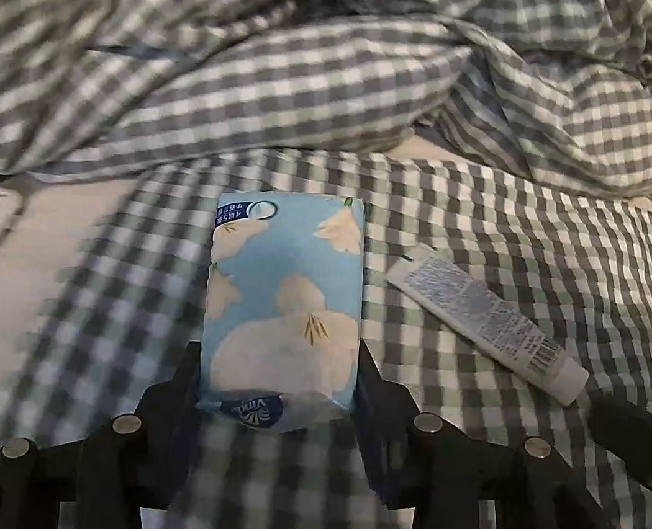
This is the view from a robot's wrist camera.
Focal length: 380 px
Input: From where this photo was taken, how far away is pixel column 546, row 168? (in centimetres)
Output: Roughly 24.1 cm.
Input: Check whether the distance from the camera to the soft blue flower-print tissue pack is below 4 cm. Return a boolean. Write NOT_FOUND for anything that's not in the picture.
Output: False
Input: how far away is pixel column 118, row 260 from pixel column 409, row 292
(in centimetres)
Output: Roughly 14.2 cm.
